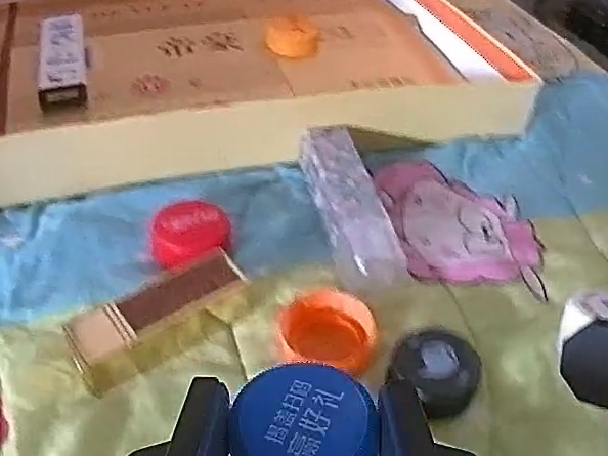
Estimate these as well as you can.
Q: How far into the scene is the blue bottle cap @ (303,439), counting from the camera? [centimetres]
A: 12 cm
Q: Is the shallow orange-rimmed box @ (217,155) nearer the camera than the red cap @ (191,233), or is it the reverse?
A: The red cap
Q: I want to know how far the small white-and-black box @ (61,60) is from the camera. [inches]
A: 12 in
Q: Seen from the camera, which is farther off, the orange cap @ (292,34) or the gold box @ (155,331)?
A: The orange cap
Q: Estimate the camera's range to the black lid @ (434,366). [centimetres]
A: 19 cm
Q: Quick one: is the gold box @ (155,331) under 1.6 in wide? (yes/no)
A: Yes
